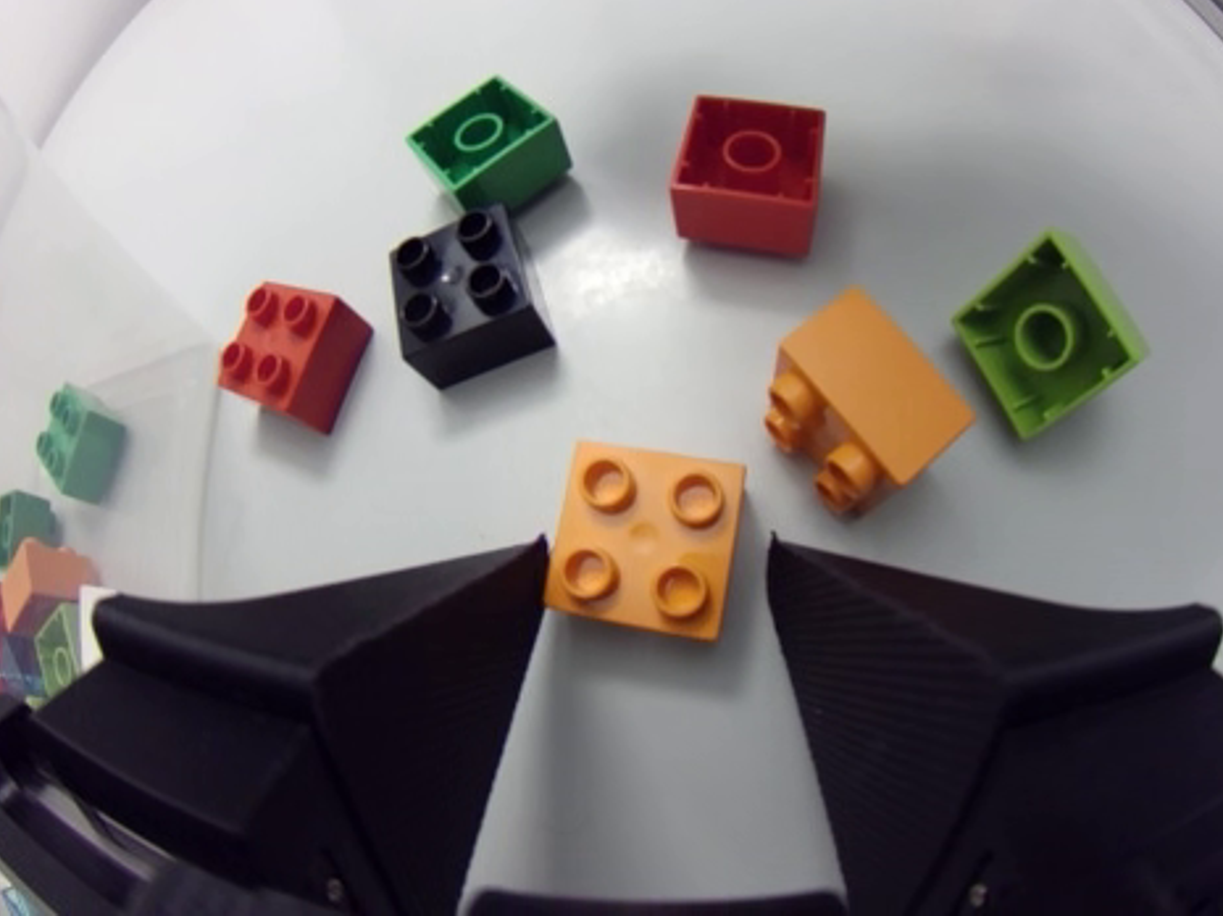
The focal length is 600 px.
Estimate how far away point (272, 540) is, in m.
0.130
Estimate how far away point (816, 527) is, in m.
0.117
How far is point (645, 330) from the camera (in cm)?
13.7
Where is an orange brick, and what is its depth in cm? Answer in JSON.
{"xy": [640, 538], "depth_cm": 10.4}
